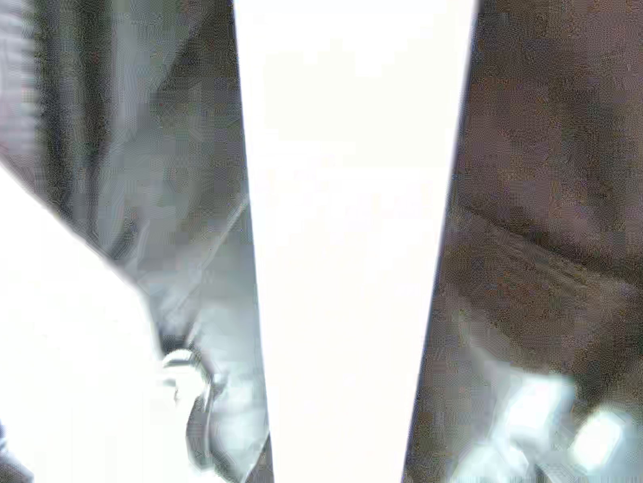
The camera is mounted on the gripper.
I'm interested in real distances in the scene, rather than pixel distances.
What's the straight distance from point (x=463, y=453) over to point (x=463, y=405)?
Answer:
Estimated: 0.011 m.
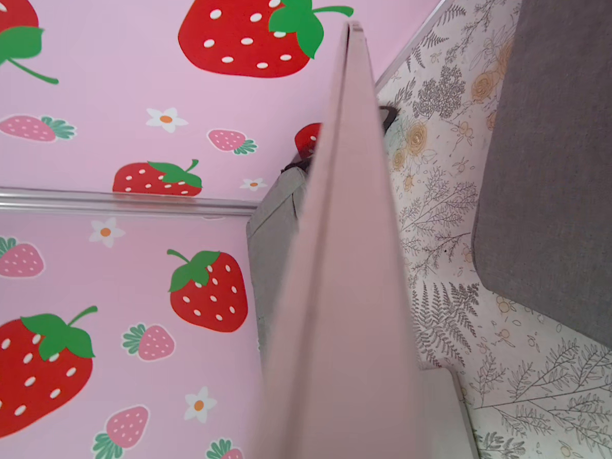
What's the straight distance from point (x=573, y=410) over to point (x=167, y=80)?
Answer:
Estimated: 0.596 m.
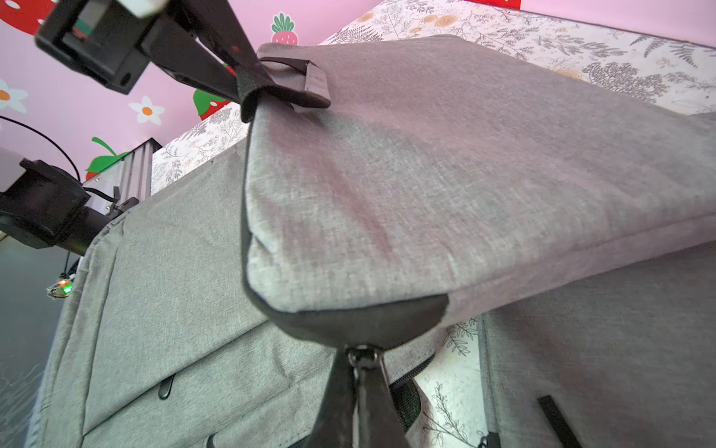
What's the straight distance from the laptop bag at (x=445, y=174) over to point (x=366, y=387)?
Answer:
Estimated: 0.077 m.
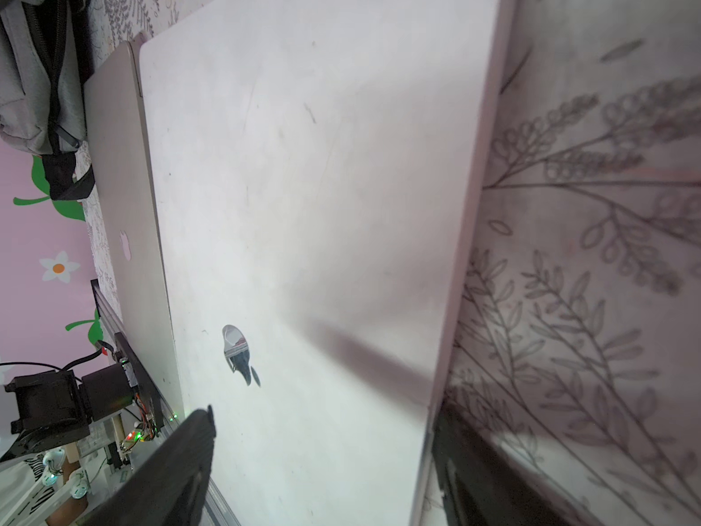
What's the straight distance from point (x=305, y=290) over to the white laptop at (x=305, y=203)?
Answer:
Estimated: 0.032 m.
